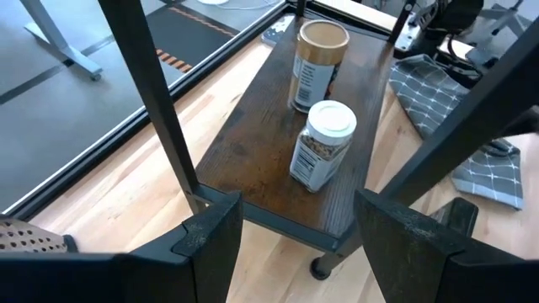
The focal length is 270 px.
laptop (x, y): Not visible.
tan-lidded jar in frame: Yes.
white-capped jar position in the image: (324, 145)
